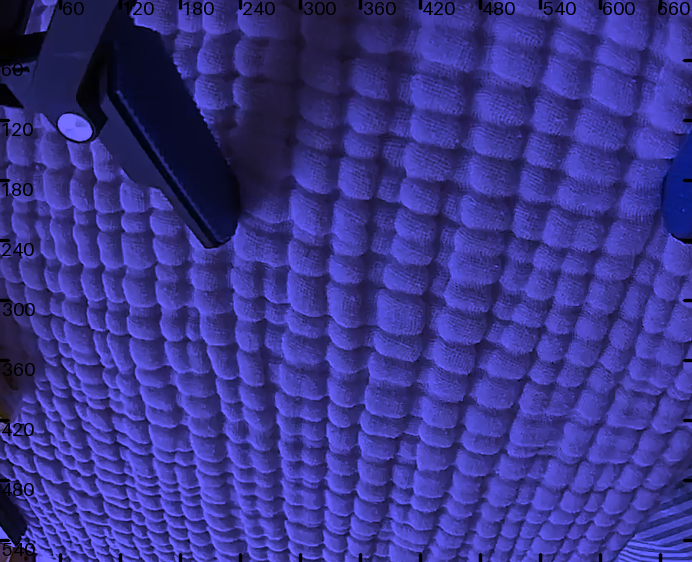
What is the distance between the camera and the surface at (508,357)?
12.5 cm

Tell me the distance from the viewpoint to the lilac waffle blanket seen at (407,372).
13.2 cm

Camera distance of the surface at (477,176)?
10.6 cm

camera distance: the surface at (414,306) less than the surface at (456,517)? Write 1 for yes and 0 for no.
1

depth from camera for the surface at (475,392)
13.1 cm

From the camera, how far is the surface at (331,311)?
12.8 cm

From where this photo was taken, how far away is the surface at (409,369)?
13.2 cm

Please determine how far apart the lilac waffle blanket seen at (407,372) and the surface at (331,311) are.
2.6 cm

